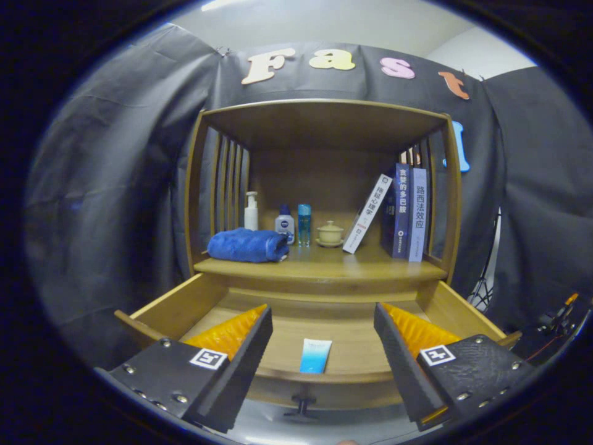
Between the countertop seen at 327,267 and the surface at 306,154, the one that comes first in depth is the countertop seen at 327,267.
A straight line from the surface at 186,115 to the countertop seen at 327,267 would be 36.5 inches long.
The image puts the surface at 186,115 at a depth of 27.2 inches.
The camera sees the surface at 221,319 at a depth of 14.4 inches.
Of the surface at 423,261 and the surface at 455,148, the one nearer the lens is the surface at 455,148.
